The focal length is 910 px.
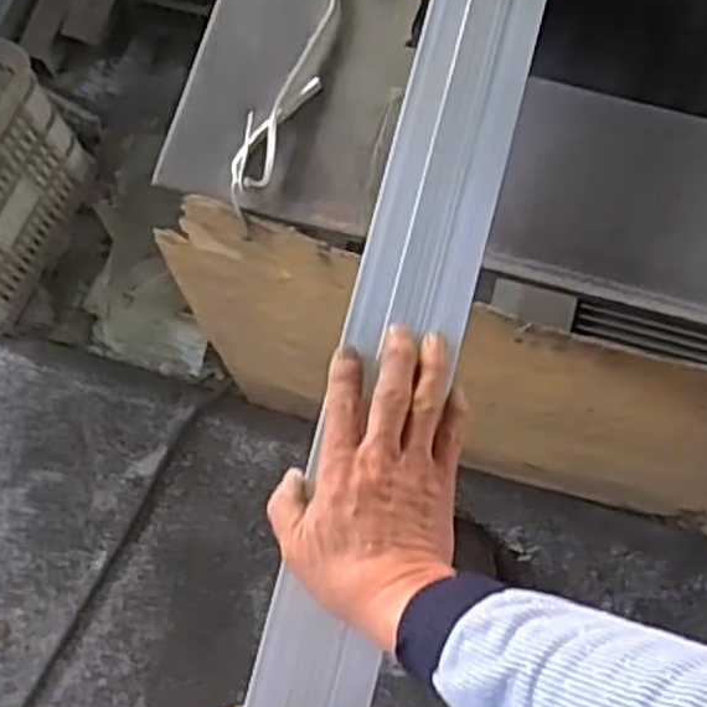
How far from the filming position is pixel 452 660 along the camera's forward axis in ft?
1.522

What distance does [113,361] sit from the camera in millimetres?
1489

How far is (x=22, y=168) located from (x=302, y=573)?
1.043 m

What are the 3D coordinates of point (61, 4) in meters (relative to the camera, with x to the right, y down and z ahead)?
(-0.481, -0.576, 1.546)

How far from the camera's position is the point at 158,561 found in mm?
1424

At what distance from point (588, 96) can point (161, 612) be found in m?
1.041

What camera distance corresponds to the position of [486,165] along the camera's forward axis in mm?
622

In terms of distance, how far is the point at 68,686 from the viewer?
138.3 cm

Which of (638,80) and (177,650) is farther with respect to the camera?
(177,650)

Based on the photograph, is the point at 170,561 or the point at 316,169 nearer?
the point at 316,169

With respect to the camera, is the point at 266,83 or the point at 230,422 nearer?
the point at 266,83

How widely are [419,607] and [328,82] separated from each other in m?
0.420

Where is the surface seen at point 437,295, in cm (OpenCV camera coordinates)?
(5.6, -3.8, 60.8)

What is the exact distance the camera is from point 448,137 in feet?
2.051

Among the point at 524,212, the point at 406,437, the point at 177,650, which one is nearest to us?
the point at 406,437

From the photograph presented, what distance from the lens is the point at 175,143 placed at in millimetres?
709

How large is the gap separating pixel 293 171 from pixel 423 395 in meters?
0.222

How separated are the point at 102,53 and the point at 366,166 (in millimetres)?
1124

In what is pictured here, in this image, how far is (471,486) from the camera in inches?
55.90

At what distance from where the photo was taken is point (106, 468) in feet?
4.787

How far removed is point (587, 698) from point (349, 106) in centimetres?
47.7

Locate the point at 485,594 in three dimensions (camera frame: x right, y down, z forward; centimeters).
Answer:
(7.1, 13.0, 48.3)

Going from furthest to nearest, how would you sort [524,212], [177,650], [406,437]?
[177,650]
[524,212]
[406,437]
